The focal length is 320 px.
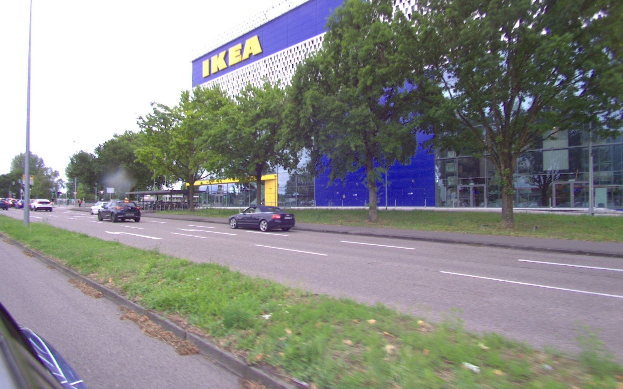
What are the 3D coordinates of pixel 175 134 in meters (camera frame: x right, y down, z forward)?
(-14.73, -6.47, 36.30)

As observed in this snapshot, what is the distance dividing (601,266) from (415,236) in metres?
7.48

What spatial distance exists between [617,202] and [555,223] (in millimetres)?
14216

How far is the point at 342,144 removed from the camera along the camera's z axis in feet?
62.1

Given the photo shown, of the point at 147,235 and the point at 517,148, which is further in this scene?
the point at 517,148

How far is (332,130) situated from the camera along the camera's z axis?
742 inches

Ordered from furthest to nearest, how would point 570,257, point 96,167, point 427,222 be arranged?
point 96,167, point 427,222, point 570,257

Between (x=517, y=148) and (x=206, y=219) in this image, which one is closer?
(x=517, y=148)

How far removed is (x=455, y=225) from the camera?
1907 cm

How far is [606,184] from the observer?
2667 centimetres

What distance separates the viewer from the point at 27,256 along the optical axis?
8402mm

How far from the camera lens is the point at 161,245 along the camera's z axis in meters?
10.4

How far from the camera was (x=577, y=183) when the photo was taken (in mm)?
27853

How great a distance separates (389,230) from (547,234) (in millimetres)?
7214

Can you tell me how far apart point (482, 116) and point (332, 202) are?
28.0 meters

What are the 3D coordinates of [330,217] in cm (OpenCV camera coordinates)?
(196, 192, 2706)

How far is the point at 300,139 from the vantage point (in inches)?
830

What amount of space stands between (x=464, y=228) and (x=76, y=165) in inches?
2090

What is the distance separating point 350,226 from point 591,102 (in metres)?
12.8

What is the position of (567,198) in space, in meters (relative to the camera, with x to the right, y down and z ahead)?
(22.74, 0.40, 28.21)

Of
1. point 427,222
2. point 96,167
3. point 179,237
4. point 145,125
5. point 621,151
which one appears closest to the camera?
point 179,237

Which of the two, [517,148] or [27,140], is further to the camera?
[517,148]

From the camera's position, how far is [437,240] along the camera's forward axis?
13.9 metres
